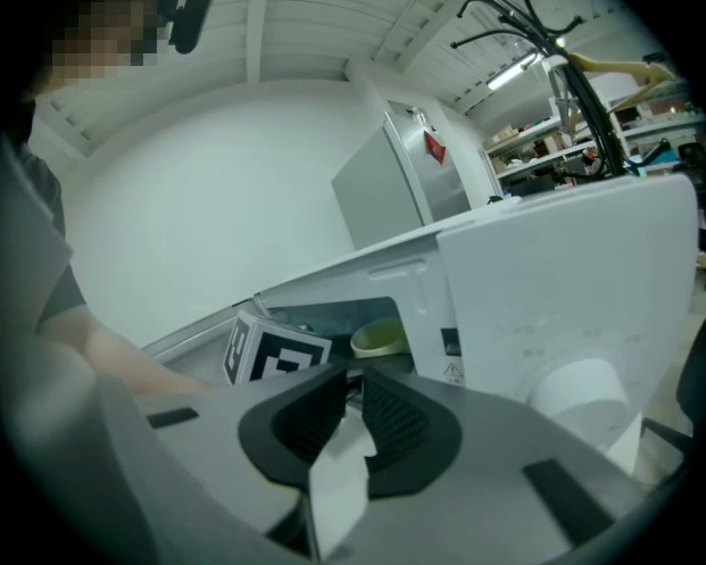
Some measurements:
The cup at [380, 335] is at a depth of 26 centimeters.
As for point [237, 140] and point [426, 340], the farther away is point [237, 140].
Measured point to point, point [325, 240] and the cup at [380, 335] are 87 centimeters apart.
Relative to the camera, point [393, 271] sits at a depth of 10 centimeters.
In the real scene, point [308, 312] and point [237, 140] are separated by 126 centimeters, point to point.
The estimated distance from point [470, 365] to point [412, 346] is 6 centimeters.
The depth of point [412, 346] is 11 centimeters.
